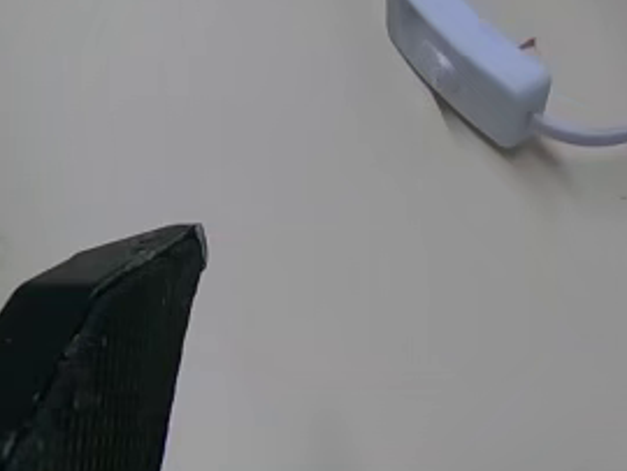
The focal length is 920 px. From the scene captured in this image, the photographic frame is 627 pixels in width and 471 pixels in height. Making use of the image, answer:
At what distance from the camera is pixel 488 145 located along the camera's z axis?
259 mm

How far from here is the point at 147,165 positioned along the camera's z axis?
258mm

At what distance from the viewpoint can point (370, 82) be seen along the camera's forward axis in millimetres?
270

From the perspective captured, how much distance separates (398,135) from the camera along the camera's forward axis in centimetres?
26.1

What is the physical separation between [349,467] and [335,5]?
5.59 inches

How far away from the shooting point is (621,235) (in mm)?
246

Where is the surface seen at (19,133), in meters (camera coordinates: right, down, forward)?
(-0.080, -0.029, 0.262)

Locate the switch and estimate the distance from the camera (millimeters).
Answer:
(467, 52), 232 millimeters

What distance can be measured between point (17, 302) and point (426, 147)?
0.191 meters

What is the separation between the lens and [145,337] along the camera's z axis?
0.088 metres

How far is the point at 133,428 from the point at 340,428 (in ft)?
0.458

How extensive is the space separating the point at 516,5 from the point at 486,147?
0.054 metres

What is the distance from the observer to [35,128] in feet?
0.864

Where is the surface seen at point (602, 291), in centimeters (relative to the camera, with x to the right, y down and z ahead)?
(7.7, 1.5, 23.8)

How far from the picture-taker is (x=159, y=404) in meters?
0.092
